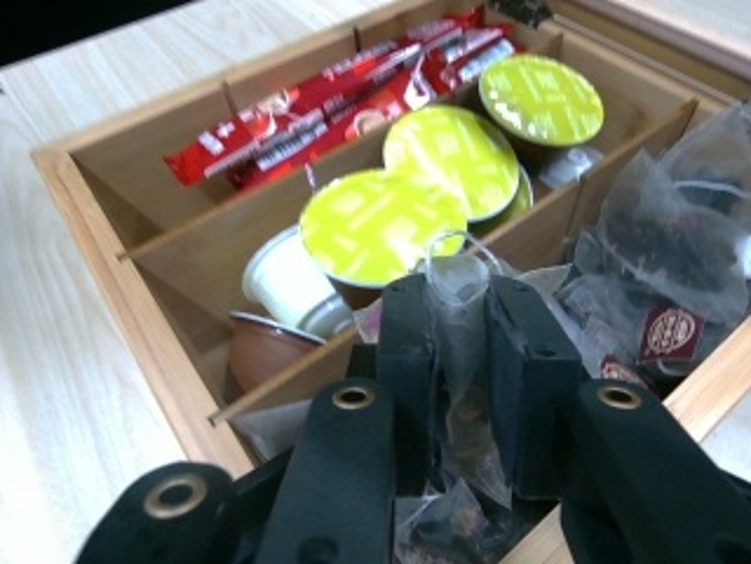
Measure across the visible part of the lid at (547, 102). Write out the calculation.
Physical size ≈ 5.2 cm
Endpoints: (484, 71), (600, 129)
Apparent size = √((600 − 484)² + (129 − 71)²) = 130 px
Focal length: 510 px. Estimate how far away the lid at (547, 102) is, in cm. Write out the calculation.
Depth = focal length × physical size ÷ apparent size = 510 × 5.2 ÷ 130 = 20.4 cm
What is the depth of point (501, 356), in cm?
8.5
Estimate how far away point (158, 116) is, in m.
0.208
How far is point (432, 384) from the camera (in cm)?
7.7
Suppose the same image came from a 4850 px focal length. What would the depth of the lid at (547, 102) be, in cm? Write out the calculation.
Depth = focal length × physical size ÷ apparent size = 4850 × 5.2 ÷ 130 = 194.0 cm
